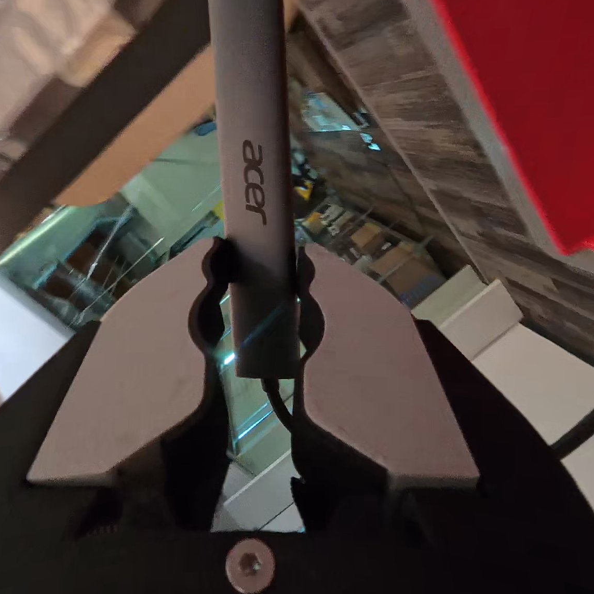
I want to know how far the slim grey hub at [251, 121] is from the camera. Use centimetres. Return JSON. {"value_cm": 11.9}
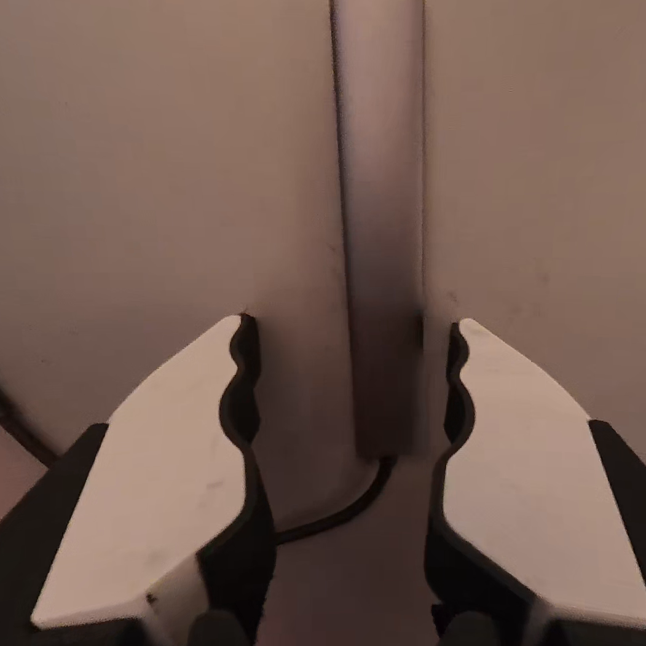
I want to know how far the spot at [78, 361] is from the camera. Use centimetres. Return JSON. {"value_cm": 15.2}
